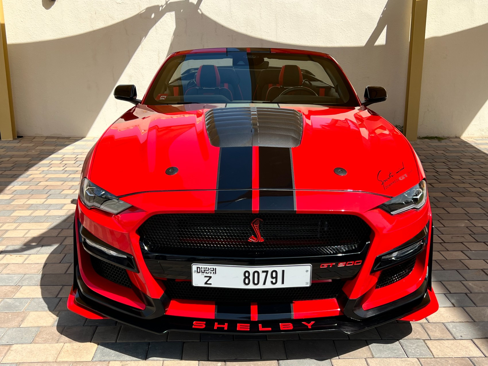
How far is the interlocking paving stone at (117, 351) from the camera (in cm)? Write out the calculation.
Edge pixels: (95, 351), (147, 351)
True size ≈ 24.5 cm
Apparent size = 147 - 95 = 52 px
Focal length ≈ 460 px
Depth = focal length · true size / apparent size = 460 · 24.5 / 52 = 216.7 cm
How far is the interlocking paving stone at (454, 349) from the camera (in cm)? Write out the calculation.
Edge pixels: (425, 341), (483, 355)
True size ≈ 28.5 cm
Apparent size = √((483 - 425)² + (355 - 341)²) = 60 px
Depth = focal length · true size / apparent size = 460 · 28.5 / 60 = 218.5 cm
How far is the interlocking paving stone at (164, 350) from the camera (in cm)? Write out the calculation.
Edge pixels: (148, 351), (181, 351)
True size ≈ 16.0 cm
Apparent size = 181 - 148 = 33 px
Depth = focal length · true size / apparent size = 460 · 16.0 / 33 = 223.0 cm
